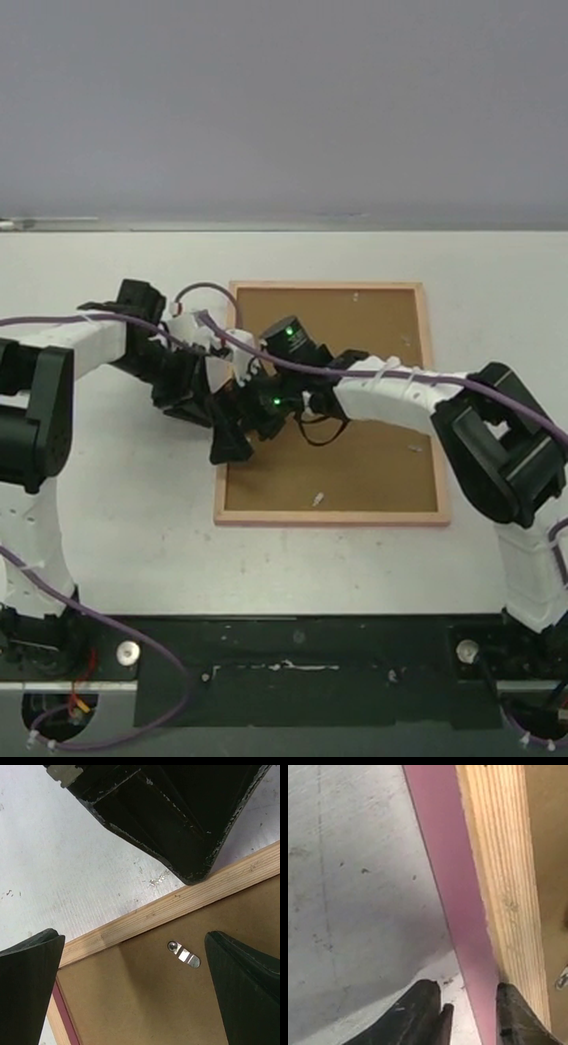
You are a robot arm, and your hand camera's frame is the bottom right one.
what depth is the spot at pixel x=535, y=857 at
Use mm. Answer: 148 mm, roughly.
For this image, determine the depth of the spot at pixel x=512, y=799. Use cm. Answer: I'd estimate 12.2 cm.
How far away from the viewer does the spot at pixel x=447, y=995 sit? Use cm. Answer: 16.8 cm from the camera.
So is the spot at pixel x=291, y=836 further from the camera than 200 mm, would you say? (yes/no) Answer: No.
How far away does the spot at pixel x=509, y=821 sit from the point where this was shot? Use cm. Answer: Depth: 12.4 cm.
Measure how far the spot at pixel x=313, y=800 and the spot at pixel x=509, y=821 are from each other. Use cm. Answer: My estimate is 4.2 cm.
